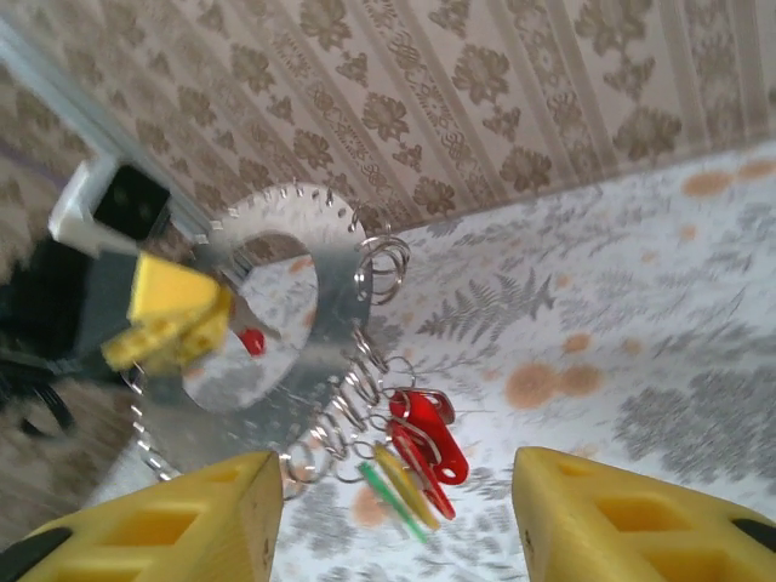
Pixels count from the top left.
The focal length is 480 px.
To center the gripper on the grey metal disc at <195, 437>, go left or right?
left
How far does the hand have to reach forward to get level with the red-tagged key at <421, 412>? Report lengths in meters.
0.076 meters
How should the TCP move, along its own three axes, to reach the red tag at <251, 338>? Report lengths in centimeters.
left: 8.1 centimeters, down: 7.0 centimeters, forward: 16.8 centimeters
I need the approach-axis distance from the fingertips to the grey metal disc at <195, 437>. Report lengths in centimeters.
8.4 centimeters
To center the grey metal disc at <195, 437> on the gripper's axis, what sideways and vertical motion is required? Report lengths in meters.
left: 0.083 meters, down: 0.067 meters
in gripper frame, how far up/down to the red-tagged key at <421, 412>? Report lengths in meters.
down: 0.048 meters
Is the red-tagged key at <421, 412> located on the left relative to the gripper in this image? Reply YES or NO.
NO
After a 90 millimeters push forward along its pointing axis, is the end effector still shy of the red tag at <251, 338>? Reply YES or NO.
YES
